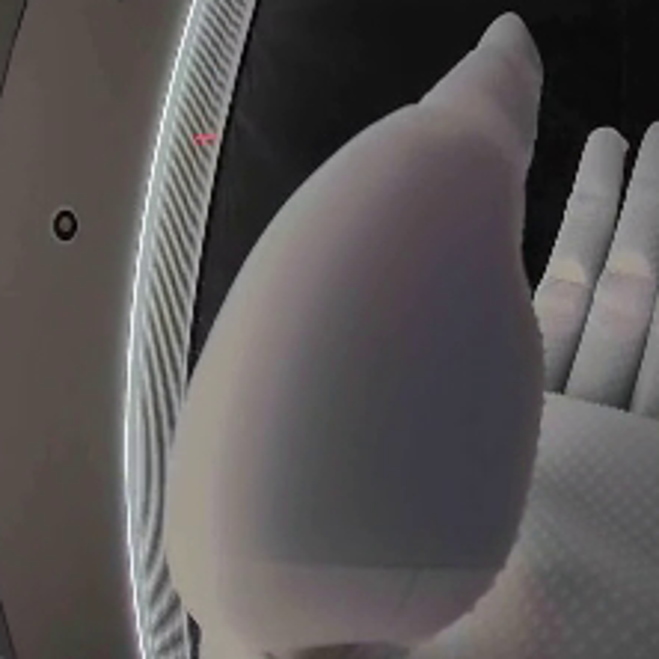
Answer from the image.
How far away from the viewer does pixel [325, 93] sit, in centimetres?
The camera is 93.1 centimetres from pixel [325, 93].
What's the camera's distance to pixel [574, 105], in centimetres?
It's roughly 45.8 centimetres from the lens.
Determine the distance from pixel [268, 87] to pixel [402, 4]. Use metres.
I'd say 0.536 metres.
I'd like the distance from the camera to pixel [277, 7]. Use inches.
46.4 inches or so.
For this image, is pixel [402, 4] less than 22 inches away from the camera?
Nope
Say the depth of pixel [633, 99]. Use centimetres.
38.8 centimetres from the camera.
